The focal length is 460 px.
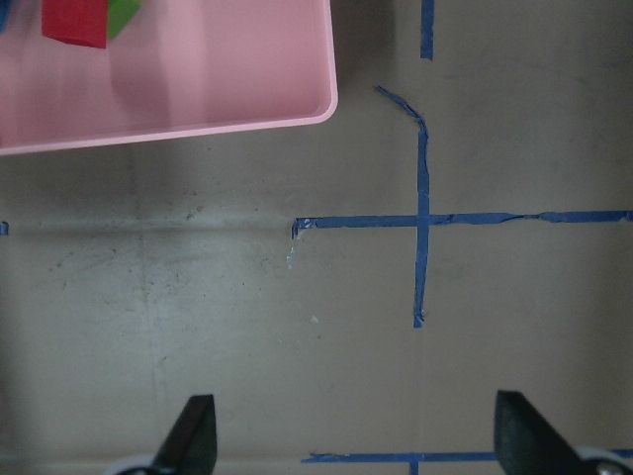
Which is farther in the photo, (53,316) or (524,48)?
(53,316)

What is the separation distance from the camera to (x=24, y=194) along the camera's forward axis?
407 mm

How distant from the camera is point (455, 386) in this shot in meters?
0.442

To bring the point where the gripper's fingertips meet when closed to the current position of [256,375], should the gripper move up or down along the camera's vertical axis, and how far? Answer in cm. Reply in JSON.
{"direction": "down", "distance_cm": 7.5}

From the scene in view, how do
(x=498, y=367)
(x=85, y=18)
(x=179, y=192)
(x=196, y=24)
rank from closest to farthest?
(x=85, y=18) < (x=196, y=24) < (x=179, y=192) < (x=498, y=367)

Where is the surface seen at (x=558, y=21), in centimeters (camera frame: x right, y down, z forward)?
(19.5, -17.6, 37.2)

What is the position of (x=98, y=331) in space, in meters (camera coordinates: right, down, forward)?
(-0.208, 0.088, 0.434)

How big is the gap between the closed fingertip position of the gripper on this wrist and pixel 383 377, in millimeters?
295

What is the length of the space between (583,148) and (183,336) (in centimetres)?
39.5

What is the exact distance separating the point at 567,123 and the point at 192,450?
0.394 m

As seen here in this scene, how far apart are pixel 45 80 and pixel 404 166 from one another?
31.1 cm

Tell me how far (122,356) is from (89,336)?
0.117 ft

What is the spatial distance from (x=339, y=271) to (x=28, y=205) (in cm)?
28.5

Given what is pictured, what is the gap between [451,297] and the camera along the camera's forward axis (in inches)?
16.68

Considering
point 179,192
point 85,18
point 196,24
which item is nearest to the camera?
point 85,18

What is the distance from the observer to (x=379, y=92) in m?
0.386

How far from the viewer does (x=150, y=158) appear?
1.311 ft

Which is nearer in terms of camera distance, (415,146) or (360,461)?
(415,146)

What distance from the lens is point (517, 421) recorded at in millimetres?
128

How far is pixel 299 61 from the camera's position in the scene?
379mm

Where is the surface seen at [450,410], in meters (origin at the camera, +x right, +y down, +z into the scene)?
(0.128, 0.168, 0.448)

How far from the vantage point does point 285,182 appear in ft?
1.322

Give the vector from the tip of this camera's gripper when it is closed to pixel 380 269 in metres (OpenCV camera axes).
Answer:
(0.044, -0.028, 0.259)

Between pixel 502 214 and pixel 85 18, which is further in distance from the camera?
pixel 502 214

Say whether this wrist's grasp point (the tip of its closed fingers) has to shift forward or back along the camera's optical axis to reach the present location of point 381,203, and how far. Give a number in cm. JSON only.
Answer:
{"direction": "forward", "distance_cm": 24.6}

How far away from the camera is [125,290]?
42.5 cm

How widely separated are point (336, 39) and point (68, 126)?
0.238 meters
